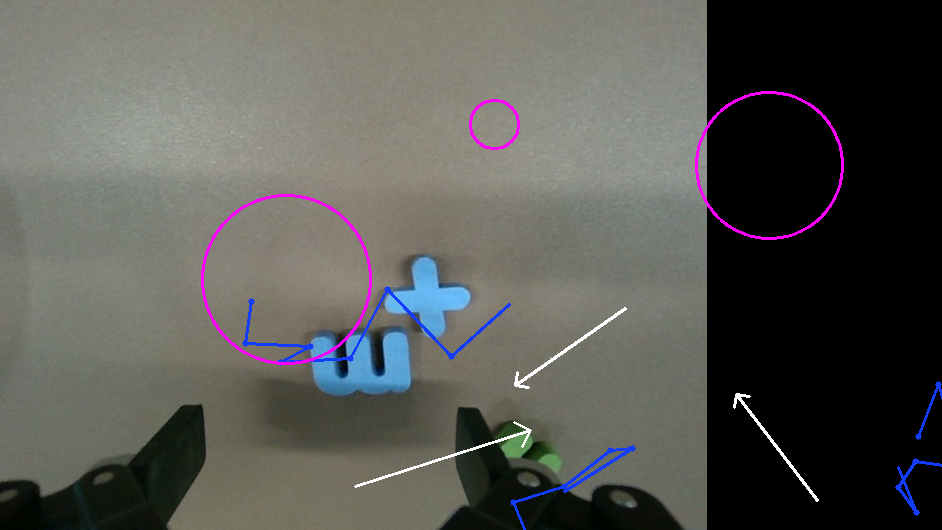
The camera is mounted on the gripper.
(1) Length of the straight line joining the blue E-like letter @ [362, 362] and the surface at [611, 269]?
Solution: Just about 9.6 centimeters.
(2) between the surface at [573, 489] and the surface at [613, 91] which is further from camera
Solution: The surface at [573, 489], I'd say.
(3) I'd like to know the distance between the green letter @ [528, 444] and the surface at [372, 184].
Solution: Approximately 11.3 centimeters.
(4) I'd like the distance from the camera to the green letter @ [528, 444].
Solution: The camera is 16.0 centimeters from the green letter @ [528, 444].
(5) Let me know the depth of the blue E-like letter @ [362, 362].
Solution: Somewhere near 16.0 centimeters.
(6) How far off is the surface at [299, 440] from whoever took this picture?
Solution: Around 17.6 centimeters.
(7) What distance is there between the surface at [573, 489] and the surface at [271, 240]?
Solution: roughly 15.6 centimeters
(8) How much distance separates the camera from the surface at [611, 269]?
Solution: Approximately 15.3 centimeters.
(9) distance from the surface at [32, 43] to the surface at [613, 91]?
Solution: It's about 20.4 centimeters.
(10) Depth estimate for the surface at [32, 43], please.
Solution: Approximately 15.4 centimeters.
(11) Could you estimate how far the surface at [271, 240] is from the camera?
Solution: About 16.0 centimeters.
